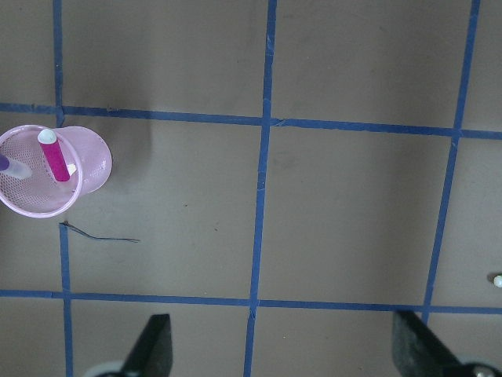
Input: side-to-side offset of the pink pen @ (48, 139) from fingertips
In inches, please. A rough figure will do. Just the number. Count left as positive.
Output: 8
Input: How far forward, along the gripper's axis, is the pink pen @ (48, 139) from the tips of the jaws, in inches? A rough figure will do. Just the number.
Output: 7
